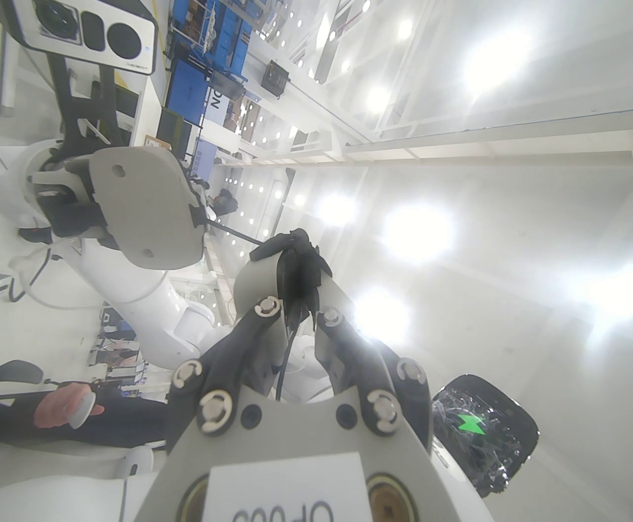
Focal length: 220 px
- Less than 0.2 metres from the camera: is that where the point at (139,235) is? Yes or no?
- Yes.
- Does the gap between the lens and the point at (534,264) exceed 8 metres? Yes or no?
- No.
- What's the length of the vector from the point at (139,235) to the point at (409,176) (meters)? Tell me briefly.
- Around 5.69 metres, point to point.
- Measure the point at (250,189) to the point at (534,264), straight line. I need it in meters. Tell me briefly.
- Around 7.08 metres, point to point.
- Could you estimate how far the point at (536,327) is from the camera (meters)? Tell me briefly.
- The point at (536,327) sits about 3.93 metres away.
- I want to know how far the point at (525,340) is from the camera. I need it in meters. Tell me briefly.
- Roughly 4.02 metres from the viewpoint.
- How far into the scene is the point at (250,189), counting from the camera (meters)? Tell me briefly.
- Roughly 7.18 metres from the viewpoint.
- Tell me the distance from the viewpoint to the point at (507,70). I need it in meters. Tell me briefly.
- That's 3.91 metres.
